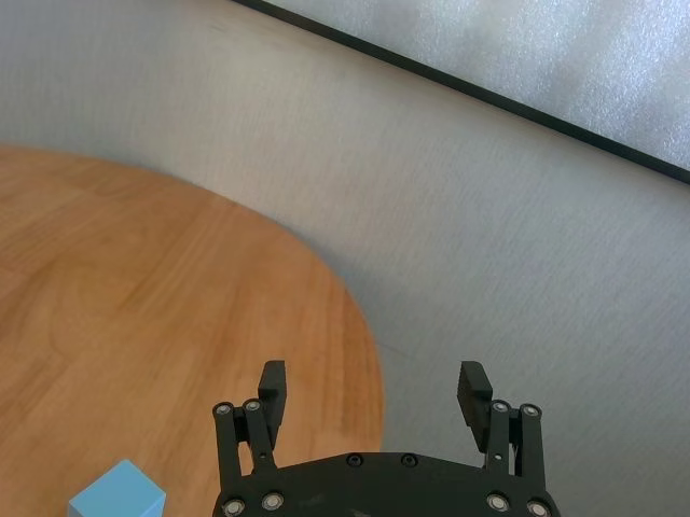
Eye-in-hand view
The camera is 25 centimetres above the table.
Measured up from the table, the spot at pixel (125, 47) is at 14 centimetres.
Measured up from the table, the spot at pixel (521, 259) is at 8 centimetres.
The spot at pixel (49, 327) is 0 centimetres above the table.
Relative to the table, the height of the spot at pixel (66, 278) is 0 centimetres.
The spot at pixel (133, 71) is 12 centimetres above the table.
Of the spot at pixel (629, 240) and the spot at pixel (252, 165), the spot at pixel (252, 165) is lower.
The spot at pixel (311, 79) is 19 centimetres above the table.
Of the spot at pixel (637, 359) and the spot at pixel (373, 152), the spot at pixel (373, 152) is higher.
